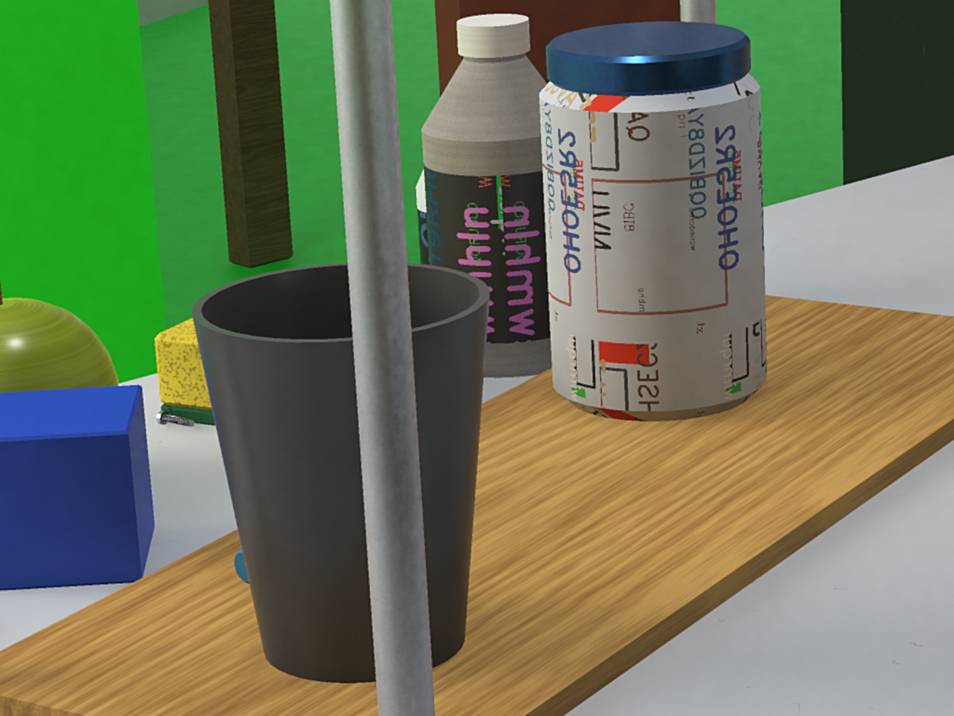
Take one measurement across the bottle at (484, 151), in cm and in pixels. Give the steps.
Physical size ≈ 15.1 cm
Opposite edges: (482, 15), (489, 377)
Size in the image = √((489 − 482)² + (377 − 15)²) = 362 px
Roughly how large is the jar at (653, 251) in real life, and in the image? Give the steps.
Physical size ≈ 15.7 cm
Opposite edges: (648, 22), (657, 420)
Size in the image = √((657 − 648)² + (420 − 22)²) = 398 px
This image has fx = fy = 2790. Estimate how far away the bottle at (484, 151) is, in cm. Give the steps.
Depth = focal length × physical size ÷ size in the image = 2790 × 15.1 ÷ 362 = 116.4 cm
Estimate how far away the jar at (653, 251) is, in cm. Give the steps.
Depth = focal length × physical size ÷ size in the image = 2790 × 15.7 ÷ 398 = 110.1 cm
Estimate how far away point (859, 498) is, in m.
0.996
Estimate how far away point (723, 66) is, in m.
1.045
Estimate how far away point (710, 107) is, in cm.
104.1
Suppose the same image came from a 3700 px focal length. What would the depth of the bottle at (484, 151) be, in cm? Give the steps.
Depth = focal length × physical size ÷ size in the image = 3700 × 15.1 ÷ 362 = 154.3 cm
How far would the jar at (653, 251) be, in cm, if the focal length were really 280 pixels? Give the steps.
Depth = focal length × physical size ÷ size in the image = 280 × 15.7 ÷ 398 = 11.0 cm
